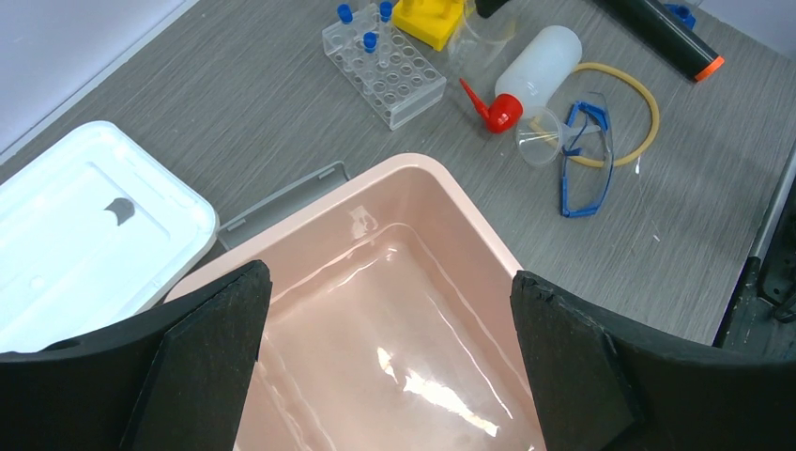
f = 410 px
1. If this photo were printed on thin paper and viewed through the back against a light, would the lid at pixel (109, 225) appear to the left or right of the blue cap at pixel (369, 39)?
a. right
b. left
a. right
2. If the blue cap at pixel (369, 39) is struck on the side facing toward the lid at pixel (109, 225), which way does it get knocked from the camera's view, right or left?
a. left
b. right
b. right
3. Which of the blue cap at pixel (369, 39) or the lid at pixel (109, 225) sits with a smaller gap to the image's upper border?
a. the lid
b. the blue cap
b. the blue cap
